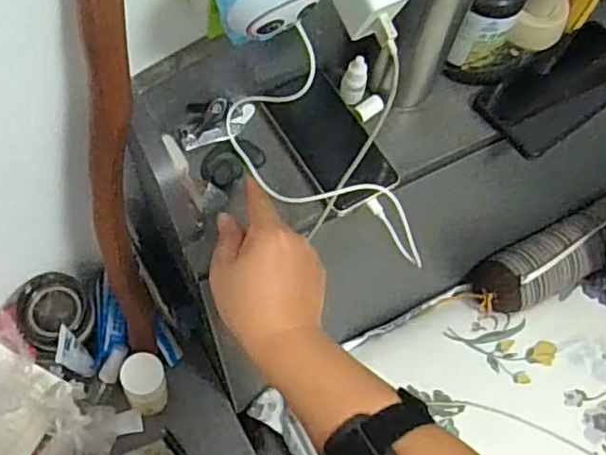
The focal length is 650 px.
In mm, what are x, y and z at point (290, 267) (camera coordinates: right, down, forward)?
(-9, 28, 448)

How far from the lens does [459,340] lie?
2.633ft

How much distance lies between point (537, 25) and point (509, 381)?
400 mm

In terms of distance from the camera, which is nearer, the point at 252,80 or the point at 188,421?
the point at 252,80

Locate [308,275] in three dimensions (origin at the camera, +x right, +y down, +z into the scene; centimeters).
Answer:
(0.3, 3.5, 46.4)

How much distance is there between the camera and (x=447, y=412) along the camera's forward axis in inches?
29.61

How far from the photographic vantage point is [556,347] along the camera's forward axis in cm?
80.8

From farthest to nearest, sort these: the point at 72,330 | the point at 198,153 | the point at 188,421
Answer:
the point at 188,421, the point at 72,330, the point at 198,153

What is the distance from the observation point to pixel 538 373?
785mm

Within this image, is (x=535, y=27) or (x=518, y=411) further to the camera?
(x=518, y=411)

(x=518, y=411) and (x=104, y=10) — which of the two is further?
(x=518, y=411)

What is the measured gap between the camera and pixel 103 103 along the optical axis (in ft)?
1.461

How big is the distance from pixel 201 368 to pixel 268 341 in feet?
1.263

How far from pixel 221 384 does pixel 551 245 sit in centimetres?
43.9

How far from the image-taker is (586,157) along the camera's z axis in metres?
0.850

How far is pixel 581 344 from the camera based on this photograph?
2.664 ft

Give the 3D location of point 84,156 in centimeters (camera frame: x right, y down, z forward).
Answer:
(-17.5, -5.6, 51.4)

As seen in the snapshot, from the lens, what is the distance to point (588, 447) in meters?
0.761

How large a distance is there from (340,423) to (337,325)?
371 millimetres

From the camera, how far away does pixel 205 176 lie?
0.564m

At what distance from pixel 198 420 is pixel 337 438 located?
16.64 inches

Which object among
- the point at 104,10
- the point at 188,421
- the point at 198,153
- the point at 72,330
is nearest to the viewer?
the point at 104,10

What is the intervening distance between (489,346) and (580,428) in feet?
0.436
